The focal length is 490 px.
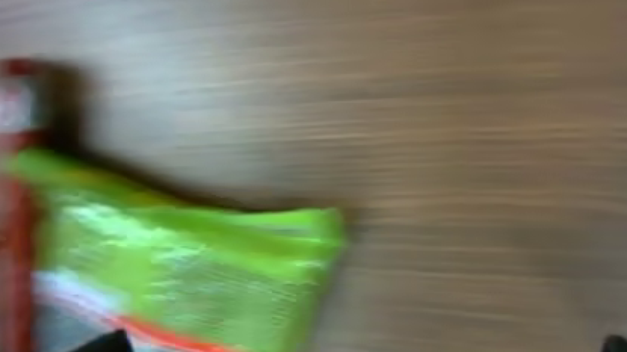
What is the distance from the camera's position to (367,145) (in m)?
0.200

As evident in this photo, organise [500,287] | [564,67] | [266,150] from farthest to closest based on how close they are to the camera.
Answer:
[266,150]
[500,287]
[564,67]

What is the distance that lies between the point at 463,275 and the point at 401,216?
35 mm

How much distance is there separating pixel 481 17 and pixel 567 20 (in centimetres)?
3.0

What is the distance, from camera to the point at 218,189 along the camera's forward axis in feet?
0.741

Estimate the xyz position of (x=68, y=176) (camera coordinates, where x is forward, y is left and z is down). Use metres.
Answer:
(0.220, 0.103, 0.000)

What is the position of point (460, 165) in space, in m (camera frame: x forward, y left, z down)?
(0.189, -0.058, -0.004)

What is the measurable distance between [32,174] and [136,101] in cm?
5.3

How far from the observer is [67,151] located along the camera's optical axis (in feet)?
0.818

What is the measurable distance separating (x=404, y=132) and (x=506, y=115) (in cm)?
4.0

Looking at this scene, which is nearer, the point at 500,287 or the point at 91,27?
the point at 500,287

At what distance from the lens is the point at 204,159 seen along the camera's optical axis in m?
0.225

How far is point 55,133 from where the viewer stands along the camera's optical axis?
9.83 inches

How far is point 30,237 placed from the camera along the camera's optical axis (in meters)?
0.235

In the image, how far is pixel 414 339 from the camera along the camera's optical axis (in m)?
0.208

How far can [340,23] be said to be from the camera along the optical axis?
19.5 centimetres

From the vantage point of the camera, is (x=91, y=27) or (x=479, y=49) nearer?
(x=479, y=49)

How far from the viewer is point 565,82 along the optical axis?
171 millimetres

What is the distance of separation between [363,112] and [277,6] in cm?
5.6

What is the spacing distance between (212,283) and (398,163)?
3.61 inches

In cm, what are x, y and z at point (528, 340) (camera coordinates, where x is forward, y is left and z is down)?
(19.2, -8.8, 6.8)

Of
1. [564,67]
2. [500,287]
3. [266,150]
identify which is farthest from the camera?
[266,150]

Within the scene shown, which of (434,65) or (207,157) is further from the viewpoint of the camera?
(207,157)
